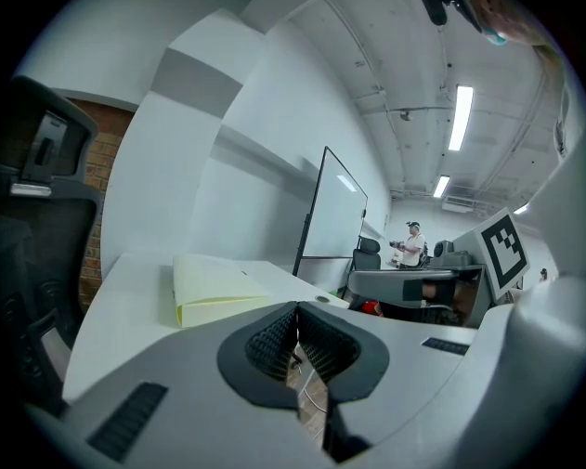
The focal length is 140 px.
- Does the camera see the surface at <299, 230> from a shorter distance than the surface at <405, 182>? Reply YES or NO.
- YES
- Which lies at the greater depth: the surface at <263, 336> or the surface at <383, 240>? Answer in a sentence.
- Looking at the surface at <263, 336> and the surface at <383, 240>, the one further back is the surface at <383, 240>.
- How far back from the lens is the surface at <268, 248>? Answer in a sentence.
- In camera coordinates, the surface at <268, 248> has a depth of 3.7 feet.
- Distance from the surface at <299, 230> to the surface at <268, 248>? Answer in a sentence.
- Between the surface at <268, 248> and the surface at <299, 230>, the distance is 1.2 feet.
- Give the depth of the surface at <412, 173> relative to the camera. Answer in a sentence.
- In camera coordinates, the surface at <412, 173> has a depth of 9.0 feet.
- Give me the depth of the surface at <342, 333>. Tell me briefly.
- The depth of the surface at <342, 333> is 0.2 feet.
